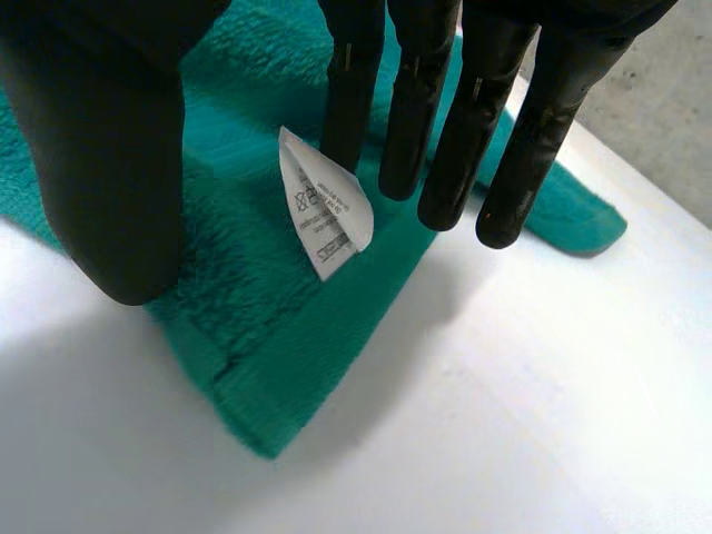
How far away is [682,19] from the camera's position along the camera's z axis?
1.616 feet

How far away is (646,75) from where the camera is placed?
52.6cm

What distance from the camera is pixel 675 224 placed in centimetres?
48.8

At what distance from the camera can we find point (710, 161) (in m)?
0.51

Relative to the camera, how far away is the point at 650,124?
1.762ft

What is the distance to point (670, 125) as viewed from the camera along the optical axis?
20.71 inches

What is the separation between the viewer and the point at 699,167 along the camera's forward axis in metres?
0.52
